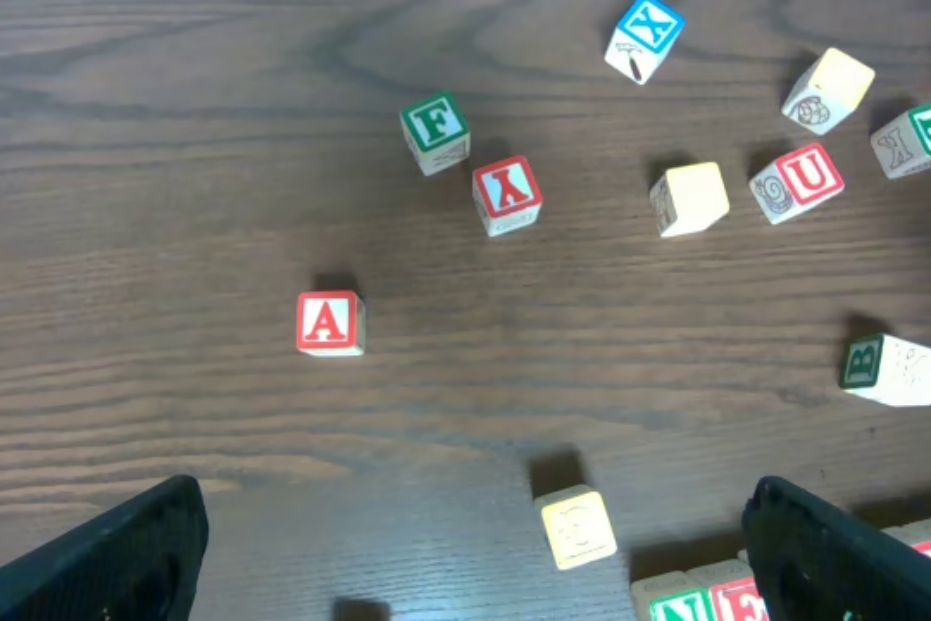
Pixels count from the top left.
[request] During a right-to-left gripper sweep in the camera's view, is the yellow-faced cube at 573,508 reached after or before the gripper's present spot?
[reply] before
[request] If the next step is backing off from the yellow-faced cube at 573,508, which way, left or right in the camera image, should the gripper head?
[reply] left
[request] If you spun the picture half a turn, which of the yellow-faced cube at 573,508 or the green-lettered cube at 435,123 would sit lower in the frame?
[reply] the green-lettered cube
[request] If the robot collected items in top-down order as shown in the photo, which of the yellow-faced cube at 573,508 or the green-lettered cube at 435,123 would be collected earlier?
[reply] the green-lettered cube
